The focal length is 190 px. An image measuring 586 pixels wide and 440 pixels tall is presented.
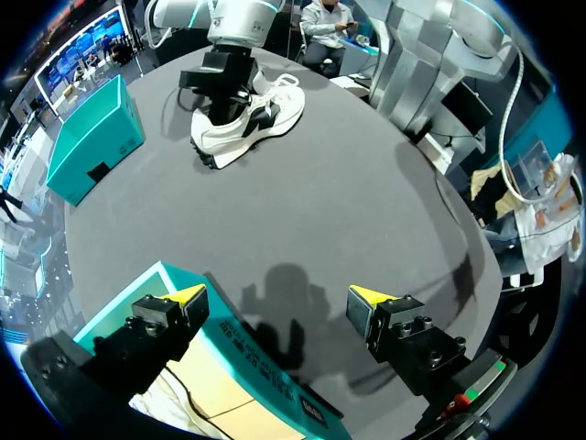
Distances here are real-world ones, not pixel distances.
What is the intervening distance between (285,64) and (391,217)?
2.137ft

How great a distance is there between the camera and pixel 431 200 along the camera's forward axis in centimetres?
37.5

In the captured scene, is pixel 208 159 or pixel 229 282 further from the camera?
pixel 208 159

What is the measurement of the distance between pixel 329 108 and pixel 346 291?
0.451 m

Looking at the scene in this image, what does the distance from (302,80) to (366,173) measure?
0.397 m

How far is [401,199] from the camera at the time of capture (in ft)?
1.204

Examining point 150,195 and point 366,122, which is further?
point 366,122

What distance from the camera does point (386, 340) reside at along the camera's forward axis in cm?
6.3

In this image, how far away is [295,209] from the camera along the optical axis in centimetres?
34.2

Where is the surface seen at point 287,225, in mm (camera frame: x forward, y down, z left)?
(330, 11, -2)

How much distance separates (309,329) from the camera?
0.268 m

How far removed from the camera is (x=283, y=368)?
0.239 metres

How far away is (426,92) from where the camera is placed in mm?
508

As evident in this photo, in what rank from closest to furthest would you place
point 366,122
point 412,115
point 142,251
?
point 142,251 → point 366,122 → point 412,115

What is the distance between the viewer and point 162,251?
294 mm

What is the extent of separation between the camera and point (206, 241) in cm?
30.9

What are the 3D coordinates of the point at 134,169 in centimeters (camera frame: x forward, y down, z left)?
(35.3, -12.3, 37.3)

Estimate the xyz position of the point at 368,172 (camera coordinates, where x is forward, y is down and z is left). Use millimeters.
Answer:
(385, -101, -177)

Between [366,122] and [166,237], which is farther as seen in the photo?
[366,122]

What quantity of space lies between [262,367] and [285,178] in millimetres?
316

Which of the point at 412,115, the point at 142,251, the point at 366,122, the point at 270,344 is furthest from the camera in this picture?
the point at 412,115

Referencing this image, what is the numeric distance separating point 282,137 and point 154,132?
357 millimetres

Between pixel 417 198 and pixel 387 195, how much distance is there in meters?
0.091
